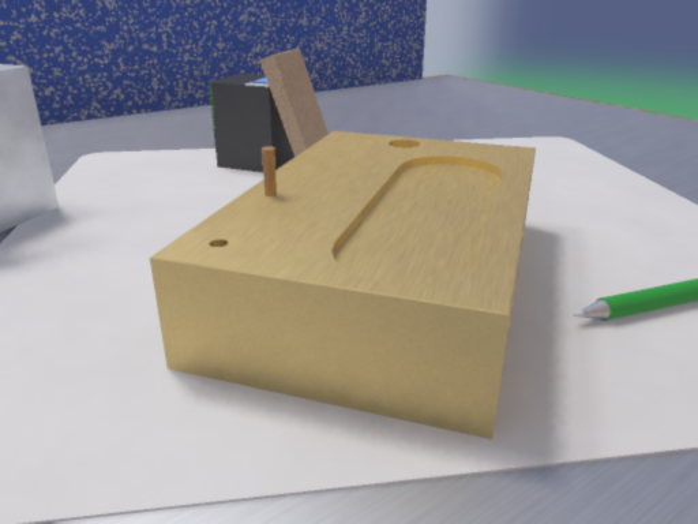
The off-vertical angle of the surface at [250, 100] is 0 degrees.
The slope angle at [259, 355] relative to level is 90 degrees.
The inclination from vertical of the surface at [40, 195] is 0 degrees.
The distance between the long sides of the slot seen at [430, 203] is 50 mm.
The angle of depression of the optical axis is 26 degrees.
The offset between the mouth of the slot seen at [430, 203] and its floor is 4 mm.
